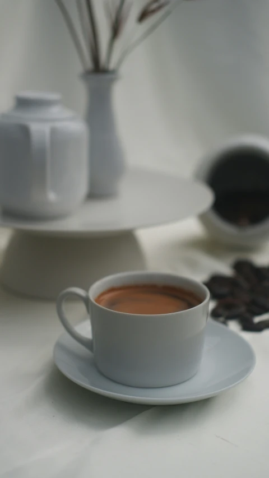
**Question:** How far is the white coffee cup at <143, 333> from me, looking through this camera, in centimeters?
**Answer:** I'd estimate 60.0cm.

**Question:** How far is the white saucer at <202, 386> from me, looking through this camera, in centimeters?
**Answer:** I'd estimate 61.4cm.

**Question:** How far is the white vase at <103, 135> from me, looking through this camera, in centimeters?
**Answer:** I'd estimate 83.1cm.

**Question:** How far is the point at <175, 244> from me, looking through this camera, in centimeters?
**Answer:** I'd estimate 95.7cm.

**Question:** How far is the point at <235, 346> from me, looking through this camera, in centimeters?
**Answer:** I'd estimate 65.4cm.

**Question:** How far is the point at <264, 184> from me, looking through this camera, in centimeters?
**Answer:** I'd estimate 92.2cm.

